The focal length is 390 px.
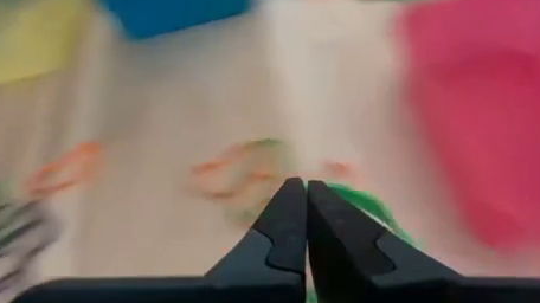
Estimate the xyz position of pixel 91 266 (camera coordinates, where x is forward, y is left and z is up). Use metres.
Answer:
(0.306, 0.140, -0.091)

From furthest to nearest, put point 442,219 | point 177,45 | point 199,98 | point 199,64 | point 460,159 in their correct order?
point 177,45 → point 199,64 → point 199,98 → point 460,159 → point 442,219

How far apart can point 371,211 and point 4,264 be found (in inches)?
12.01

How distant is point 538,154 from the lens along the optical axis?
272mm

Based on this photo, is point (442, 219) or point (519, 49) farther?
point (519, 49)

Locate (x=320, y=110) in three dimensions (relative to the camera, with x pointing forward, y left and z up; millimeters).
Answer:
(341, -45, 37)

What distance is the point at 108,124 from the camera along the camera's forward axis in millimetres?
395

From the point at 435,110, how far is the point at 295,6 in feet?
0.690

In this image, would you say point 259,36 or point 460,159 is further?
point 259,36

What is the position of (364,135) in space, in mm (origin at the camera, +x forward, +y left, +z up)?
(316, -77, 13)

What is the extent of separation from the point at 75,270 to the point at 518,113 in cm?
36.9

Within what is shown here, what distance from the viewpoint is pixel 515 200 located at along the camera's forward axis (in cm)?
25.9

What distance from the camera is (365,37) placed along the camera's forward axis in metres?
0.380

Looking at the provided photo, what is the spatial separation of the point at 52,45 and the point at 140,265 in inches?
12.85

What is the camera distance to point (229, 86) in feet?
1.263

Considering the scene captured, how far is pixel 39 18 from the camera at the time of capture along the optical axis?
1.480ft

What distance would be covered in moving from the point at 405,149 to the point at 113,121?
0.287 meters

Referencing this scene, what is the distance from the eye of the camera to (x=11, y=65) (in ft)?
1.497

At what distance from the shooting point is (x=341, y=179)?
0.978 ft

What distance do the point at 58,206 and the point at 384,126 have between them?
0.296 m

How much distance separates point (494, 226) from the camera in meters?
0.252

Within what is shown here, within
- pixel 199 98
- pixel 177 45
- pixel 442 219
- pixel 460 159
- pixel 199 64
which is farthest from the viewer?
pixel 177 45

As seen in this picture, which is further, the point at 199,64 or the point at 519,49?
the point at 199,64
